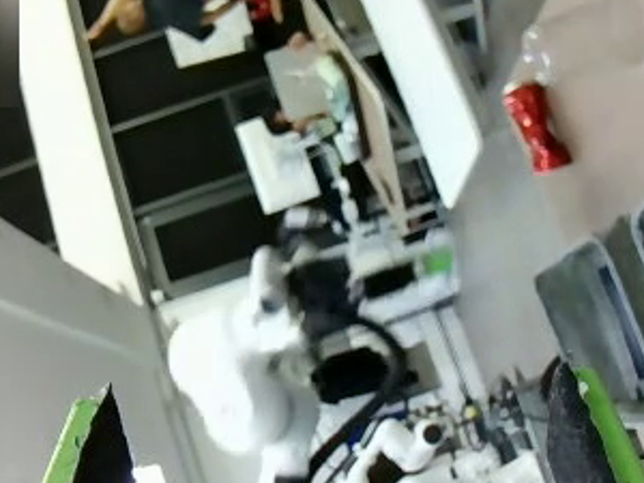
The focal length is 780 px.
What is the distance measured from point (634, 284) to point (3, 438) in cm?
277.7

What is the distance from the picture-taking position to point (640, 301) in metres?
0.756

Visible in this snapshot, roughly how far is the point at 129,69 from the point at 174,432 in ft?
8.436

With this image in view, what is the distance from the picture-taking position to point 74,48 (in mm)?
5157

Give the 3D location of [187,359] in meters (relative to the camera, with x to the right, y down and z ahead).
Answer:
(-0.159, 0.141, 0.923)

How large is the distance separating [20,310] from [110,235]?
176.1cm

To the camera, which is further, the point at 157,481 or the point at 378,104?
the point at 157,481

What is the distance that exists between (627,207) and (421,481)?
70.63 inches

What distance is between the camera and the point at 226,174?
18.260 ft

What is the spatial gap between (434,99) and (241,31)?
121.94 inches

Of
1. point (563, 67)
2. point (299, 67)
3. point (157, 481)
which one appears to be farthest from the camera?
point (157, 481)

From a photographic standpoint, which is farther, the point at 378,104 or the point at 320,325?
the point at 378,104

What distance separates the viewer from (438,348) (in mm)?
5642

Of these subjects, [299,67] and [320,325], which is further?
[299,67]

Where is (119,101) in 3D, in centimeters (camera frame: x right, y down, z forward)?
(-144.7, -98.5, 543.6)

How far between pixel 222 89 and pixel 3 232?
2.343 m

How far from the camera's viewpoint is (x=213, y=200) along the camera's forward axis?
5593 mm

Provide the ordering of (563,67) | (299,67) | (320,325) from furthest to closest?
(299,67)
(320,325)
(563,67)

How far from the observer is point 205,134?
5534mm

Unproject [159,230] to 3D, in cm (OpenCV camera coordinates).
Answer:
(-115.7, -7.1, 556.0)

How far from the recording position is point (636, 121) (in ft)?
2.581

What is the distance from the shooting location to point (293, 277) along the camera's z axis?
861 mm

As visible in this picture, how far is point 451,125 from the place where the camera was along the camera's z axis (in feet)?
7.178
